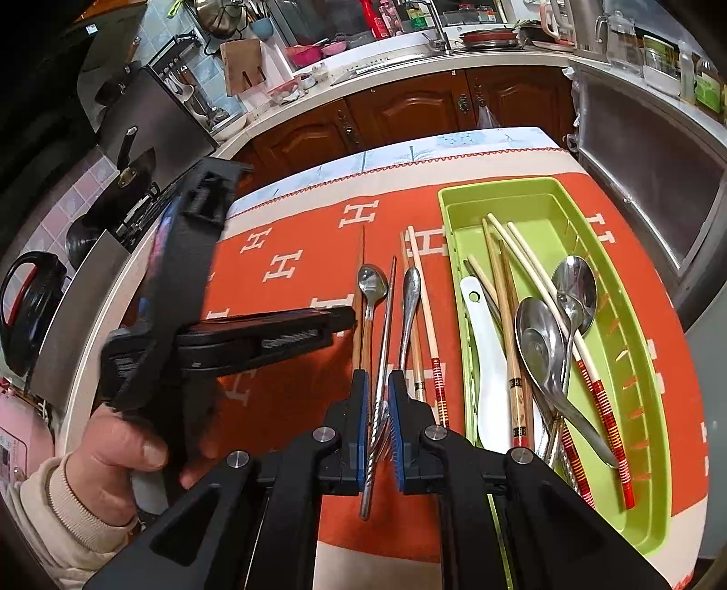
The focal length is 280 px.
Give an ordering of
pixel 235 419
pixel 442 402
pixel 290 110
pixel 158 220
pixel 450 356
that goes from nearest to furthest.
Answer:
pixel 442 402 → pixel 450 356 → pixel 235 419 → pixel 158 220 → pixel 290 110

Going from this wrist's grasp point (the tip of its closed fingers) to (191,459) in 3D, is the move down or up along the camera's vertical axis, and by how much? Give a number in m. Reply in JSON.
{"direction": "down", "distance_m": 0.042}

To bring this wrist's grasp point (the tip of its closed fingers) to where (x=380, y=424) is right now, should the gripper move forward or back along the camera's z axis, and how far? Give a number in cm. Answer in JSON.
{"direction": "forward", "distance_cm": 5.4}

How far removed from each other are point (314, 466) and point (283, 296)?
0.25m

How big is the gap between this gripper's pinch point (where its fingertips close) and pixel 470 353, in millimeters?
62

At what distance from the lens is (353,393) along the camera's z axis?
104mm

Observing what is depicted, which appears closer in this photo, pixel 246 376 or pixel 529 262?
pixel 529 262

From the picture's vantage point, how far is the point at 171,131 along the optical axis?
600mm

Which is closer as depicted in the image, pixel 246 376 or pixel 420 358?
pixel 420 358

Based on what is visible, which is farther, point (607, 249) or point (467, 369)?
point (607, 249)

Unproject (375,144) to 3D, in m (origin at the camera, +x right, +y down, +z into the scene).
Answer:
(-0.001, -0.540, 0.784)

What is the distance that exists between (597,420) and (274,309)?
12.20 inches

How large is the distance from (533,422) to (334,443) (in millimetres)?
125

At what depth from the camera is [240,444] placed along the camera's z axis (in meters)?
0.21

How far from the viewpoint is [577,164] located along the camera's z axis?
27.0cm

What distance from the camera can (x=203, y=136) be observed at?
65.9 centimetres

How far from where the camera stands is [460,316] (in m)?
0.16

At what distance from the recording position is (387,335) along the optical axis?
22.2 cm

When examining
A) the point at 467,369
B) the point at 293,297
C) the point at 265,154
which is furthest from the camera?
the point at 265,154

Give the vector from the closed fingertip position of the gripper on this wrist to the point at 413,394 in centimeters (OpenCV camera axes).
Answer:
(2.6, 2.2, 6.1)

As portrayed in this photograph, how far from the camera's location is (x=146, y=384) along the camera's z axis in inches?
3.08

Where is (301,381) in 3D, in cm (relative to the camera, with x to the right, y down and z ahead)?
(-6.3, 5.9, 22.8)

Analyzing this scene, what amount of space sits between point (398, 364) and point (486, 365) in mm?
67

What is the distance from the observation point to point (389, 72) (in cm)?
57.7

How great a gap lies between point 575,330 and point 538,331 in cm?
2.8

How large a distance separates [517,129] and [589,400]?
0.46m

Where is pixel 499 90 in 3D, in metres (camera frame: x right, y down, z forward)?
(0.374, -0.668, 0.579)
